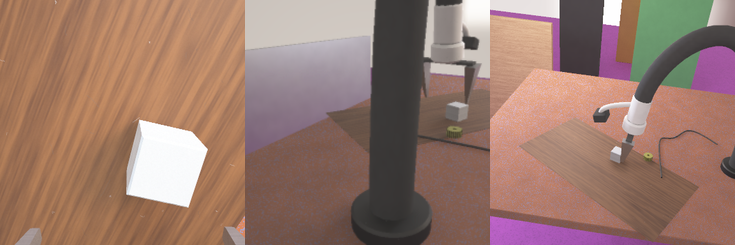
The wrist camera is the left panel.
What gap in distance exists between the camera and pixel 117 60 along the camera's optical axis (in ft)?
0.46

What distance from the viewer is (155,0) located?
132mm

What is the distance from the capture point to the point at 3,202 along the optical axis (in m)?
0.17

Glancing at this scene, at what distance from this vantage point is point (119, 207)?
0.16 metres

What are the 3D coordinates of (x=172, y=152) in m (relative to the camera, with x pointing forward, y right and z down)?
(0.118, 0.024, 0.015)

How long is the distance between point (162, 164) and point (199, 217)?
7.0cm

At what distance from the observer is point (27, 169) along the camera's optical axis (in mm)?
159

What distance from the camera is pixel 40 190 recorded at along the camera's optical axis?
16.2cm

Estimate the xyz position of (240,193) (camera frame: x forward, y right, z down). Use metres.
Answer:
(0.159, 0.078, 0.047)

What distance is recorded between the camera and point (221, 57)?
139 mm

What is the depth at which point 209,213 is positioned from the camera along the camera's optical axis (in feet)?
0.54

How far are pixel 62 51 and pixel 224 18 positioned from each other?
9.3cm

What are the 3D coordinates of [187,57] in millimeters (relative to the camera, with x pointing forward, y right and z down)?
(139, 37, -37)

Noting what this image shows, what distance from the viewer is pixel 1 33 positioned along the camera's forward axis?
13.9cm
